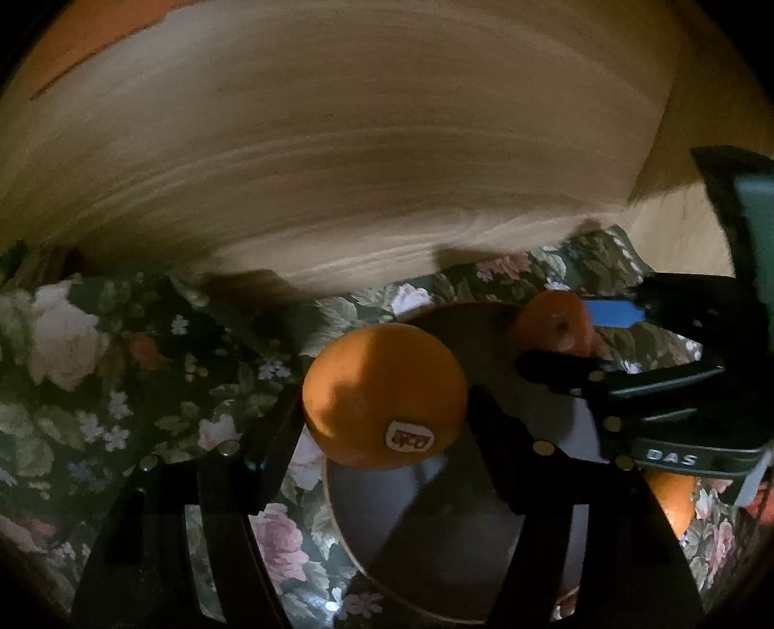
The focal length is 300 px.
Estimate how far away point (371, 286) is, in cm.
20.8
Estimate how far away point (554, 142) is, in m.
0.17
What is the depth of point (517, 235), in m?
0.24
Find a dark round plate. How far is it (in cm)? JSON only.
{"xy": [450, 561], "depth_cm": 10.5}
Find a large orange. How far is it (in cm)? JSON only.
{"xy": [382, 395], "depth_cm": 8.8}
